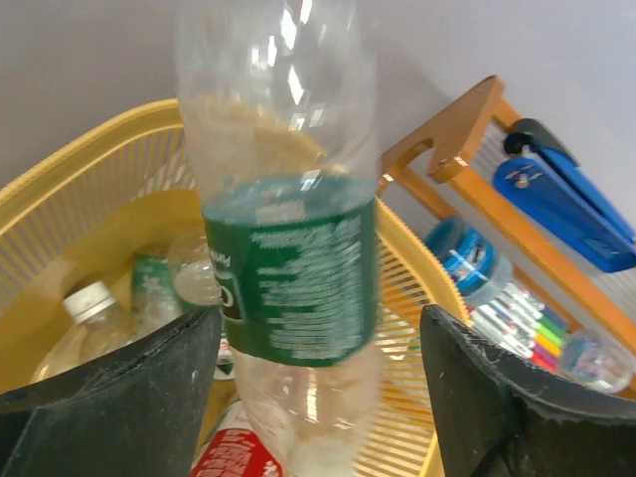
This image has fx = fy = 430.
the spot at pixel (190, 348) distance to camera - 4.6 inches.
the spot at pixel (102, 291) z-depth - 13.4 inches.
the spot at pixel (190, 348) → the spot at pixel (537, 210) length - 11.3 inches.
